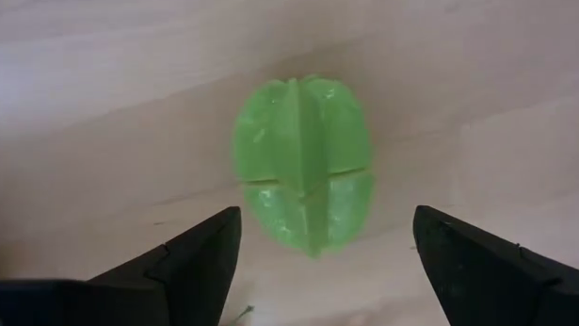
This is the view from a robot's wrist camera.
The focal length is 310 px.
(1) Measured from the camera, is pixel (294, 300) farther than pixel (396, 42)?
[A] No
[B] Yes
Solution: B
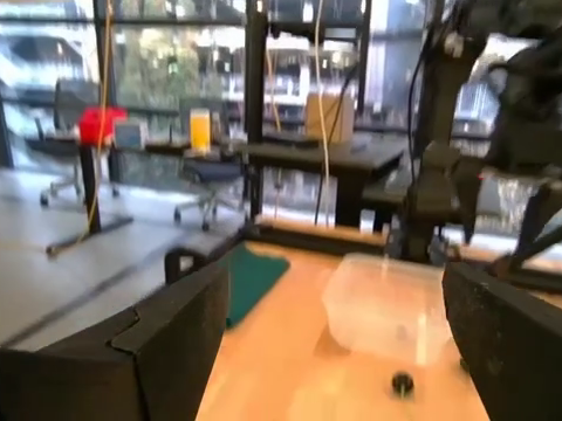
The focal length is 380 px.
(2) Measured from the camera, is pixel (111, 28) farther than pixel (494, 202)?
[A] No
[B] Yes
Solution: B
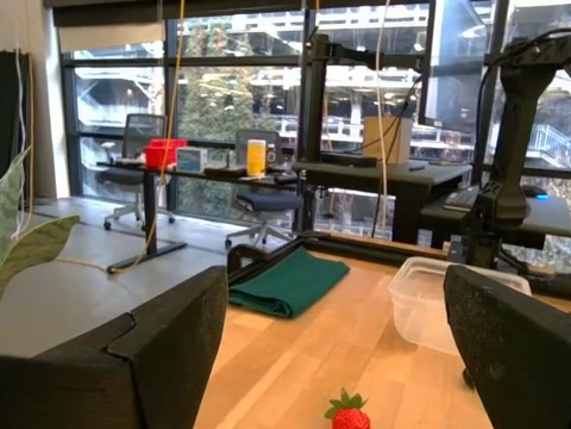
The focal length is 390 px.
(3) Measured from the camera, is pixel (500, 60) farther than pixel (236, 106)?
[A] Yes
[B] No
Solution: B
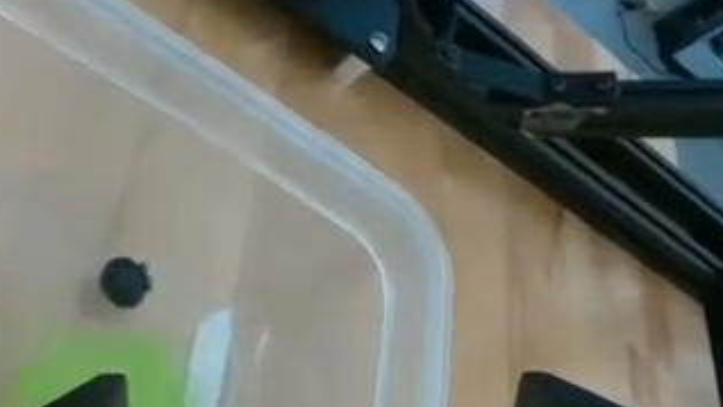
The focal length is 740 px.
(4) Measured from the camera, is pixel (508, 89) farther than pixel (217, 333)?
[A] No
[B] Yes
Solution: B
